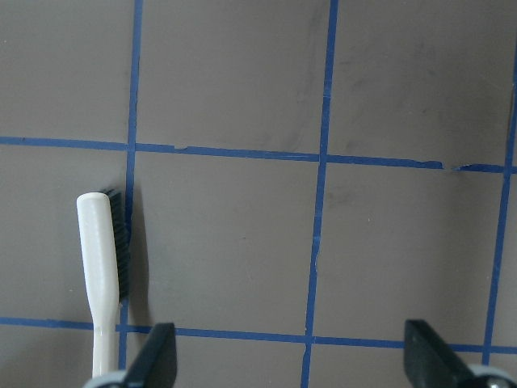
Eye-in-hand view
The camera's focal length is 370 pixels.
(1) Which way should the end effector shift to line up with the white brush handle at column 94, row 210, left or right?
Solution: left
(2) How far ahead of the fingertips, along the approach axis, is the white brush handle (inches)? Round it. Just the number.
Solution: 11
